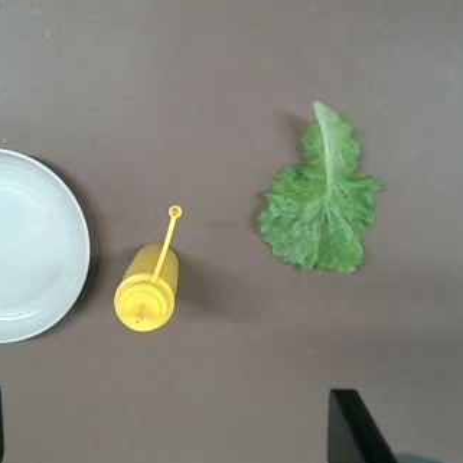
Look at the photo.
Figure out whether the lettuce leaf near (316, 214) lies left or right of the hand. Right.
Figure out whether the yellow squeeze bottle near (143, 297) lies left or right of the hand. Left.
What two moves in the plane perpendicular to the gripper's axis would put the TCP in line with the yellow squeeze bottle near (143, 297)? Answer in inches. Left by 1.4 in, down by 1.9 in.
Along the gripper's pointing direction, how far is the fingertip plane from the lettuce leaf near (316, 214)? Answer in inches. Approx. 15.5 in.
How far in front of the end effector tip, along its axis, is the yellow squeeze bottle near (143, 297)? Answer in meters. Approx. 0.264 m.
